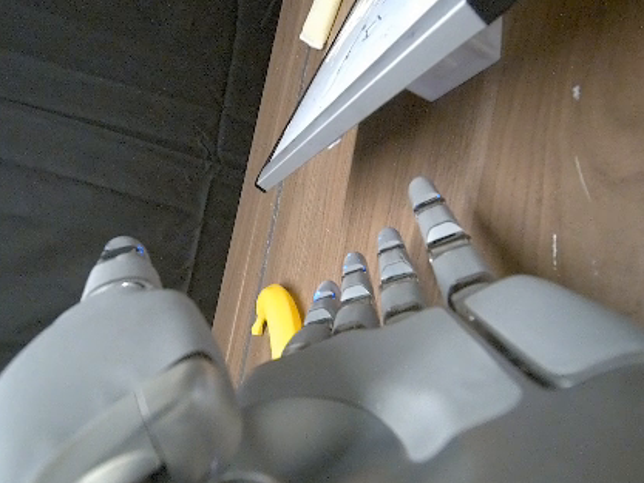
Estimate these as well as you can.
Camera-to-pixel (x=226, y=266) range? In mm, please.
739 millimetres
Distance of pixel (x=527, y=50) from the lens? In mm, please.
206 millimetres
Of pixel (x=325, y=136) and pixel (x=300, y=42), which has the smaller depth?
Pixel (x=325, y=136)
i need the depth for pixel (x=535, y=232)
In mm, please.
179 millimetres
